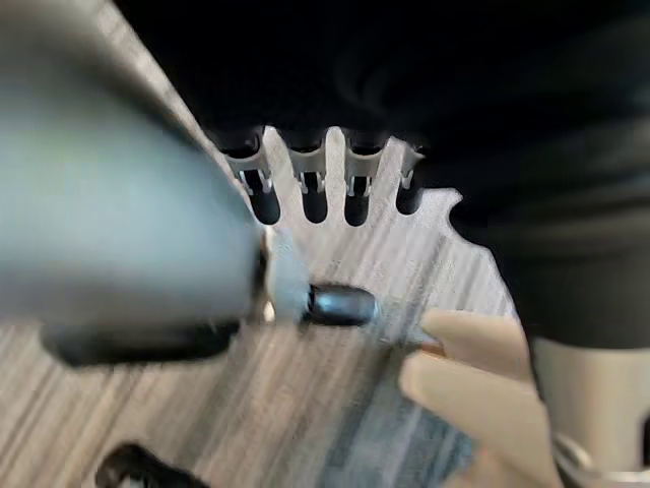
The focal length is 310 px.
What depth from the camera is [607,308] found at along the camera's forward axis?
0.066 m

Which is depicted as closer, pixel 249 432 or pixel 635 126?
pixel 635 126

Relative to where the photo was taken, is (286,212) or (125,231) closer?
(125,231)

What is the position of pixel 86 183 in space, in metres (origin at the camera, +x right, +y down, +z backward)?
(-0.065, -0.019, -0.082)

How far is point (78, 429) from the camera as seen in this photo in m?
0.486

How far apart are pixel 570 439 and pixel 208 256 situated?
14.6 centimetres

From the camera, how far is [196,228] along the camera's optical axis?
12.0cm

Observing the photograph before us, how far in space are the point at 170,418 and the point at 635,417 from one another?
1.975 ft

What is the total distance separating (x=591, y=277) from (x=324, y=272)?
0.509m

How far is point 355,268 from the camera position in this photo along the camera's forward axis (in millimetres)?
578

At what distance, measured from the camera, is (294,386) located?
1.825ft

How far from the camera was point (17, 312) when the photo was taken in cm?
8.3

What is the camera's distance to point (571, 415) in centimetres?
9.3

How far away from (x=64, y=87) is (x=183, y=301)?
0.268ft

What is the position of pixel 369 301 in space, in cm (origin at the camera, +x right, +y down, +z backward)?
(6.3, 8.5, -54.1)

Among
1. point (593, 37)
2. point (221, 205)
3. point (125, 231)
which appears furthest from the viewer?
point (221, 205)

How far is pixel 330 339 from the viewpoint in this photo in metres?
0.572

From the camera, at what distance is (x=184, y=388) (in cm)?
52.0

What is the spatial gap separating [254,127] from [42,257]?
2.54 inches

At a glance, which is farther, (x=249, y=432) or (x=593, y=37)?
(x=249, y=432)

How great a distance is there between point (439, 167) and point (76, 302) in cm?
10.9

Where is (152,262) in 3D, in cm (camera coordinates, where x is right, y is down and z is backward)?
(-6.3, 0.3, -10.7)

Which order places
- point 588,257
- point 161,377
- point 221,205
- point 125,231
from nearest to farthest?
point 588,257 < point 125,231 < point 221,205 < point 161,377
